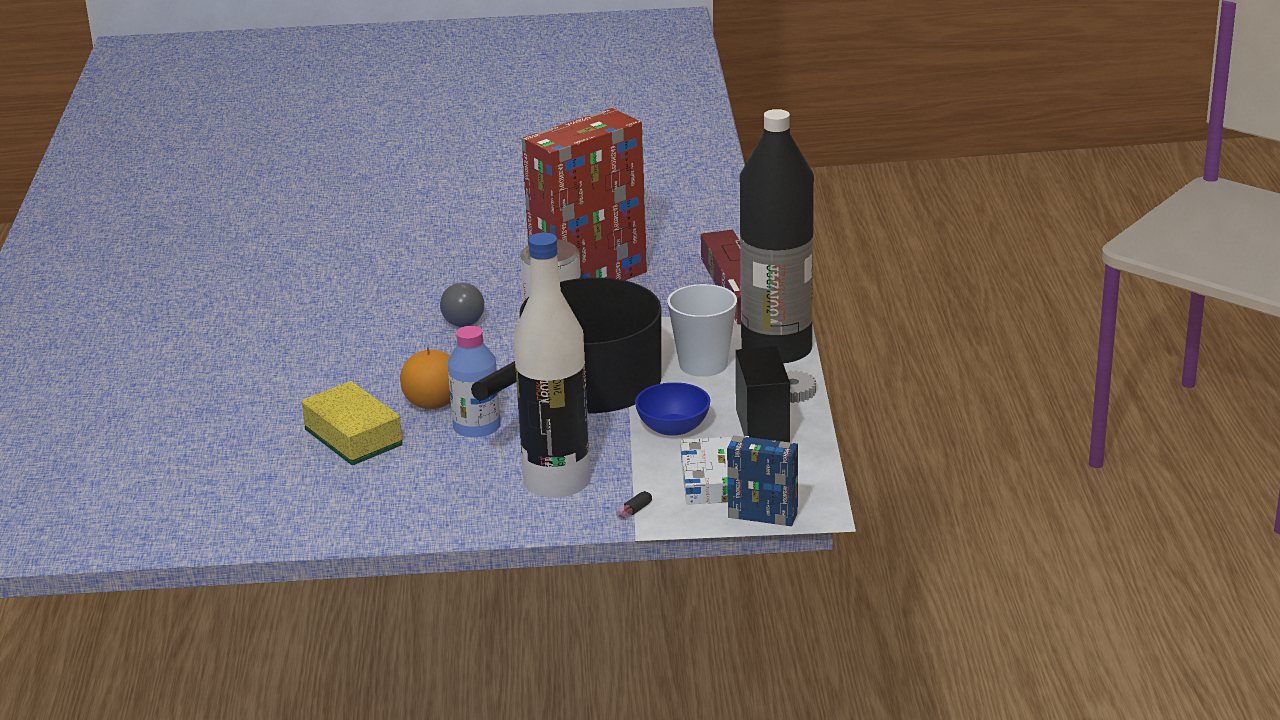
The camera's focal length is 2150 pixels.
lens-to-bottle located at [777, 243] distance (m): 2.56
the cup located at [702, 327] z-depth (m): 2.57
the box located at [762, 480] depth value (m): 2.31
deeper of the spot at [1091, 61] and the sponge located at [352, 422]: spot at [1091, 61]
shallower of the spot at [674, 396] and the spot at [485, 595]: spot at [674, 396]
camera-to-spot at [594, 291] distance (m): 2.65
camera range to the spot at [429, 395] (m): 2.53
the spot at [474, 320] camera distance (m): 2.73
